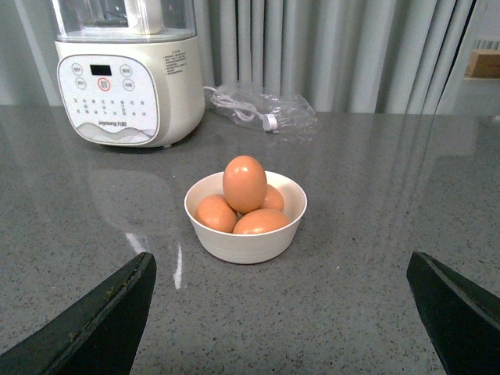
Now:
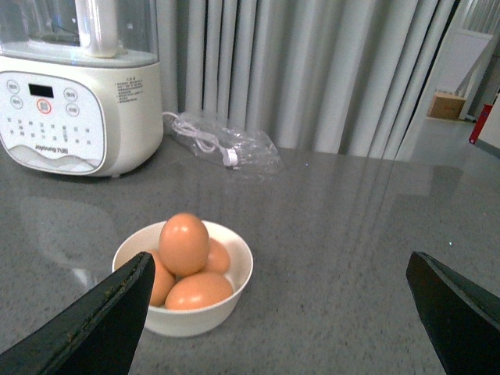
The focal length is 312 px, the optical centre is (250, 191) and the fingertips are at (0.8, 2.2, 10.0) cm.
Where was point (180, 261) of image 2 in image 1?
[242, 198]
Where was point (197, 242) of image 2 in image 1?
[257, 180]
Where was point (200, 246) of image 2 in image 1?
[260, 184]
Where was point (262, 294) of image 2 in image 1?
[315, 231]
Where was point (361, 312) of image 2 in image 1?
[410, 242]
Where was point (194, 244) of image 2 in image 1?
[254, 183]
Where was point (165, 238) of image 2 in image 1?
[228, 179]
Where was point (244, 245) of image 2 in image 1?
[297, 186]
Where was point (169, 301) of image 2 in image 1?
[236, 230]
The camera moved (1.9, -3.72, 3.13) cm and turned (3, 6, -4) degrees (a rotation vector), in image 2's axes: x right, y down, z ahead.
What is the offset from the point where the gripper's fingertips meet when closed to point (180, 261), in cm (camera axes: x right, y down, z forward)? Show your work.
Match in image 1: (242, 198)
Lens distortion: small
With the camera's turn undone = (242, 198) rotated by (-3, -6, 4) degrees = (208, 213)
Shift in y = 213 − 261 = -48 px
Pixels from centre = 213 − 191 = 22 px
Depth = (focal length × move down − pixels from centre × move ahead) ÷ shift = (312 × (-3.72) − 22 × 3.13) ÷ (-48) = (-1160.64 − 68.86) ÷ (-48) = -1229.5 ÷ (-48) = 25.6 cm
Right of the camera = (x − centre x) × depth ÷ focal length = (180 − 250) × 25.6 ÷ 312 = -5.7 cm
Down from the camera = (y − centre y) × depth ÷ focal length = (261 − 191) × 25.6 ÷ 312 = 5.7 cm
From the fingertips = (right, down, depth) − fingertips = (-5.7, 5.7, 25.6) − (0.8, 2.2, 10.0) = (-6.5, 3.5, 15.6) cm
Would closing now pinch that exact spot? no
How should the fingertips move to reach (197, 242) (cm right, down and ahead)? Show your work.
Match in image 1: (257, 180)
Lens distortion: small
With the camera's turn undone = (257, 180) rotated by (-3, -6, 4) degrees = (224, 196)
Shift in y = 196 − 242 = -46 px
Pixels from centre = 196 − 191 = 5 px
Depth = (focal length × move down − pixels from centre × move ahead) ÷ shift = (312 × (-3.72) − 5 × 3.13) ÷ (-46) = (-1160.64 − 15.65) ÷ (-46) = -1176.29 ÷ (-46) = 25.6 cm
Right of the camera = (x − centre x) × depth ÷ focal length = (197 − 250) × 25.6 ÷ 312 = -4.3 cm
Down from the camera = (y − centre y) × depth ÷ focal length = (242 − 191) × 25.6 ÷ 312 = 4.2 cm
From the fingertips = (right, down, depth) − fingertips = (-4.3, 4.2, 25.6) − (0.8, 2.2, 10.0) = (-5.1, 2.0, 15.6) cm
Would closing now pinch that exact spot? no
